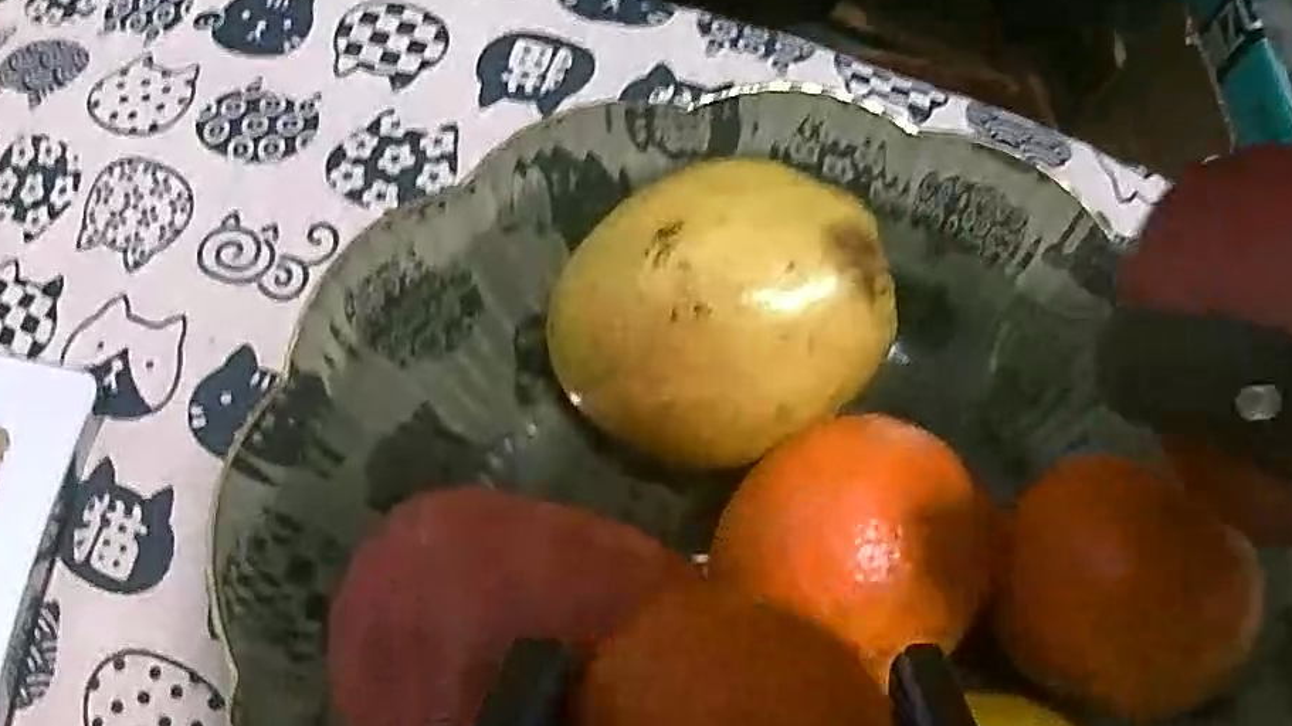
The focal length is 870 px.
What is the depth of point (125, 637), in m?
0.173
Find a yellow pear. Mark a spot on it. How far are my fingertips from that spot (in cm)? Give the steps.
Where the fingertips would meet: at (723, 664), depth ≈ 13.1 cm
Yellow pear: at (725, 305), depth ≈ 17.2 cm
Ahead = object depth - fingertip depth = 17.2 - 13.1 = 4.1 cm
Right of the fingertips ≈ 0.0 cm
Down from the fingertips ≈ -6.1 cm
Total distance = sqrt(ahead^2 + right^2 + down^2) = sqrt(4.1^2 + 0.0^2 + (-6.1)^2) = 7.3 cm
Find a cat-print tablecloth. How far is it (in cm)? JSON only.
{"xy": [136, 107], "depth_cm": 22.4}
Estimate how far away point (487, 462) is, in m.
0.216
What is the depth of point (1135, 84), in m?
0.536
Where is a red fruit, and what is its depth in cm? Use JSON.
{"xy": [448, 617], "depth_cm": 13.3}
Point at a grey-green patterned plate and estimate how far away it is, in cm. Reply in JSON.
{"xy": [392, 333], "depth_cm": 21.1}
